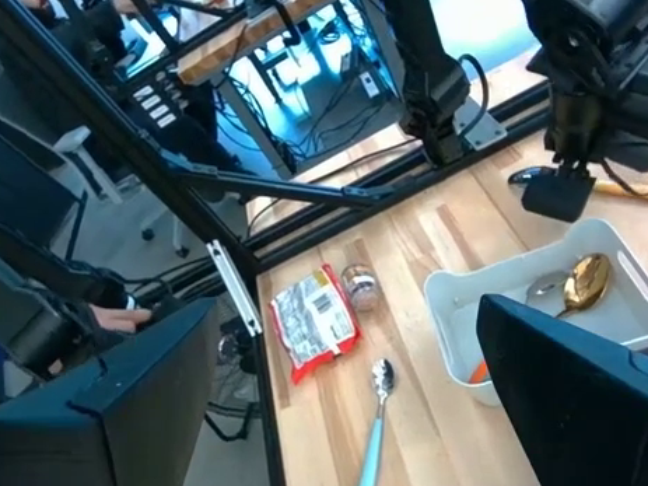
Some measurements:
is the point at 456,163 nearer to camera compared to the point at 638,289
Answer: No.
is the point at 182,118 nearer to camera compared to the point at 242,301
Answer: No.
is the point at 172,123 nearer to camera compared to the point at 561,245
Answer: No.
